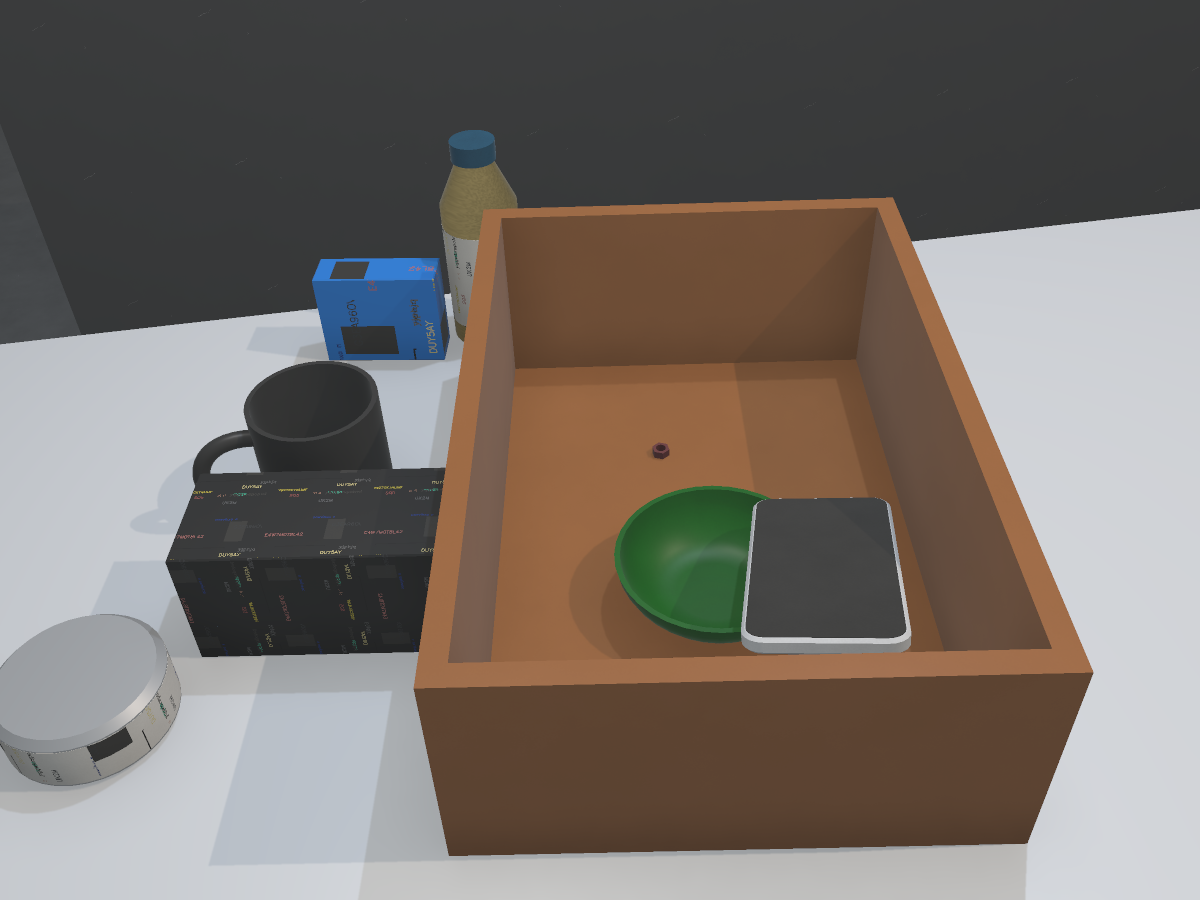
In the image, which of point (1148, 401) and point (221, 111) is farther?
point (221, 111)

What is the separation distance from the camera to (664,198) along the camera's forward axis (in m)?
1.217

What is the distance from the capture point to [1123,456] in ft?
2.344

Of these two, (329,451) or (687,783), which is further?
(329,451)

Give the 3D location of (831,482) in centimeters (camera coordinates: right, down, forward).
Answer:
(14.1, 2.0, 69.9)

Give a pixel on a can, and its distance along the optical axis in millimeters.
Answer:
(86, 699), 549 millimeters

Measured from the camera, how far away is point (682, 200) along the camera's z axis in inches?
48.11

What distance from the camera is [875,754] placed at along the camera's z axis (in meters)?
0.472

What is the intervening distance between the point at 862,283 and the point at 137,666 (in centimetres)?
49.3

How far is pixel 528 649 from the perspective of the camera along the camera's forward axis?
0.606 meters

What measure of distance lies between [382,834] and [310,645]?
119mm

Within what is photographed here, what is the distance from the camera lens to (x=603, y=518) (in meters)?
0.681

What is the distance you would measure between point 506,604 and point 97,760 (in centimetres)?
21.5

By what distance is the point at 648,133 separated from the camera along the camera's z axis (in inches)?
45.94

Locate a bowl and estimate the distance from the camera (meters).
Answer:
(689, 560), 0.647 meters

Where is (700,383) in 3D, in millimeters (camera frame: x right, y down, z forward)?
(68, -45, 780)

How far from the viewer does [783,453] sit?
0.721 metres

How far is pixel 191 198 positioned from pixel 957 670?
0.936 meters

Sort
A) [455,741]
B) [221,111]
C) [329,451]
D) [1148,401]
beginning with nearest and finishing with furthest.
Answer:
[455,741] → [329,451] → [1148,401] → [221,111]
